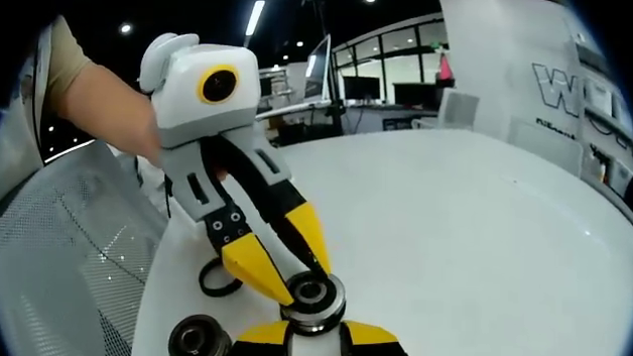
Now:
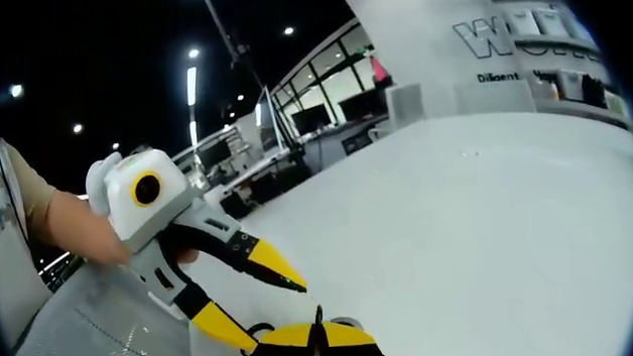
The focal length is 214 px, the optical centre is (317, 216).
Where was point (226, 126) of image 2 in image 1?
[275, 66]
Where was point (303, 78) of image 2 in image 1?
[368, 48]
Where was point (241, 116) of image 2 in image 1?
[293, 62]
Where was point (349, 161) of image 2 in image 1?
[386, 136]
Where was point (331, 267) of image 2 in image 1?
[334, 228]
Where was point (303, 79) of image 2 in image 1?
[368, 49]
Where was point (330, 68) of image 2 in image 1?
[397, 49]
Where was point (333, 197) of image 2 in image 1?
[360, 161]
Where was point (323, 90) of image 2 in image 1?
[383, 66]
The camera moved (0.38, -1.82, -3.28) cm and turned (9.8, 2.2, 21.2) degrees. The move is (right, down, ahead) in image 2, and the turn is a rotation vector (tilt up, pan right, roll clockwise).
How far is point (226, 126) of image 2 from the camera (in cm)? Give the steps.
In image 1: (275, 66)
Lens distortion: too large to triangulate
Estimated depth ≈ 424.2 cm
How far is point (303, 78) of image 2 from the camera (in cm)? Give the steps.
In image 1: (368, 48)
Lens distortion: too large to triangulate
Estimated depth ≈ 351.6 cm
